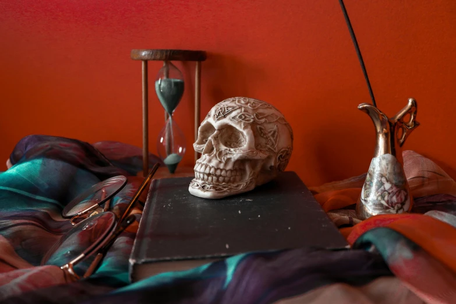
Out of the hourglass metal rod seen at (145, 119) and the black book seen at (225, 224), closest to the camera is the black book.
Going straight from the eyeglasses seen at (92, 228) to the silver pitcher seen at (388, 163) covers 0.229 metres.
In this image, the depth of the hourglass seen at (168, 102) is roughly 0.650 metres.
The distance from the camera to the silver pitcher seen at (388, 163) is 0.506 metres.
Straight-line distance, the point at (50, 190) to the carved skull seen at (240, 147): 0.184 metres.
From where the picture was taken, the point at (50, 190) is about 0.584 metres away.
From the viewpoint of this photo, the carved skull seen at (240, 147) is 0.521 metres away.
The depth of the eyeglasses seen at (92, 228) is 0.469 metres.
